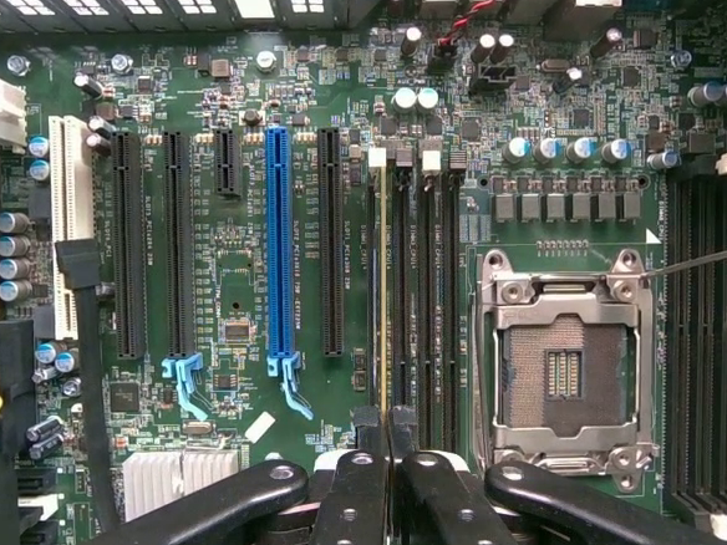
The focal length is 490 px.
* **the surface at (21,271) z-depth:** 195mm
* **the surface at (599,448) distance to camera:** 204mm
* **sensor-to-surface at (252,457) distance:** 205mm
* **the surface at (233,173) distance from lens:** 194mm
* **range to the surface at (572,136):** 204mm
